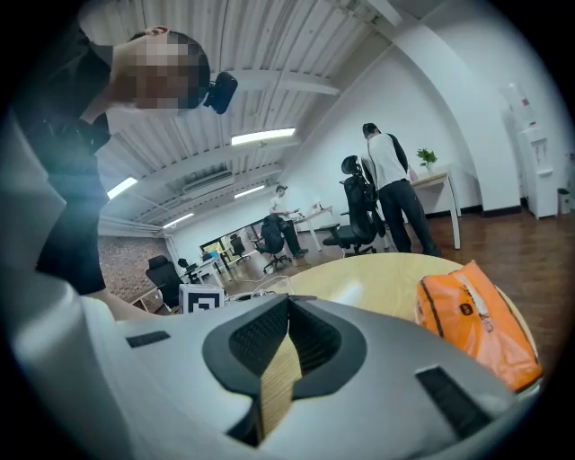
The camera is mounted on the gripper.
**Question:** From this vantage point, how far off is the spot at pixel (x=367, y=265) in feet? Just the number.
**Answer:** 1.1

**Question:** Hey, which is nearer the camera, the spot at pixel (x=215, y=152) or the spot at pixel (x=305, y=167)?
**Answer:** spot at pixel (x=215, y=152)

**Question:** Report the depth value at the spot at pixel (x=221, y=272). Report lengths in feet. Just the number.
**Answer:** 15.4

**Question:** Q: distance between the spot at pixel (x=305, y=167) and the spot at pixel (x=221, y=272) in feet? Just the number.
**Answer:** 15.4

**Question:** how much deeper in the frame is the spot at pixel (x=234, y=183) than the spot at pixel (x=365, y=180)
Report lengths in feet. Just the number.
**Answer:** 10.5

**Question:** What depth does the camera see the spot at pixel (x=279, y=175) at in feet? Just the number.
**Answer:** 17.2

